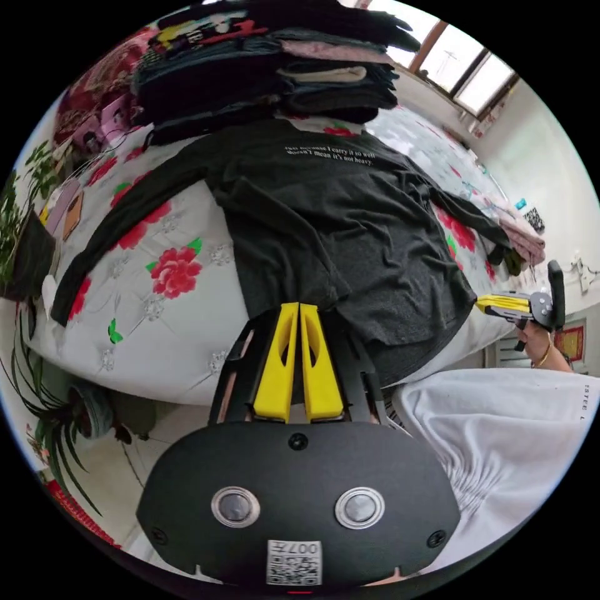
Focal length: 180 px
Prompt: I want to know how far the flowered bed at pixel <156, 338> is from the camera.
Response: approximately 0.185 m

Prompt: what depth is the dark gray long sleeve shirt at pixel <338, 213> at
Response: approximately 0.266 m

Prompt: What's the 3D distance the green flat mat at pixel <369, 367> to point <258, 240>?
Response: not in frame

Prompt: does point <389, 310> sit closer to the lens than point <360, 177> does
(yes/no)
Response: yes

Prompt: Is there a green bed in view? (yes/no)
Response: no

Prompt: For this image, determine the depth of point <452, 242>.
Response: approximately 0.332 m

